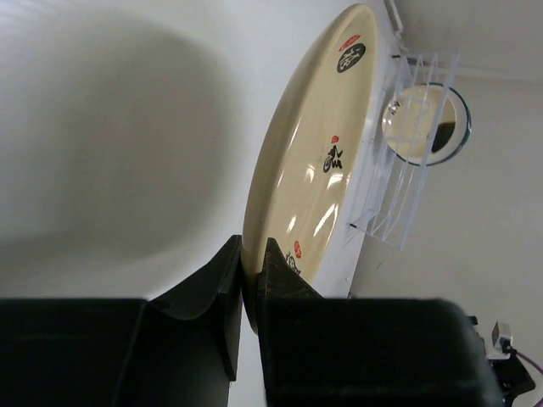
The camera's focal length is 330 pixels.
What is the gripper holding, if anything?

It is holding a cream-coloured plate or shallow dish by its edge.

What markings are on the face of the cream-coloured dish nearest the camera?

It has small black designs, each with a red mark beside it.

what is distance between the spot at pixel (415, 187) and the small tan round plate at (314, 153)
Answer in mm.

~928 millimeters

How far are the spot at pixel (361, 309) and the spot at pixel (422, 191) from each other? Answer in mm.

I'd say 1081 millimeters.

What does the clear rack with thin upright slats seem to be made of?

Clear plastic or acrylic

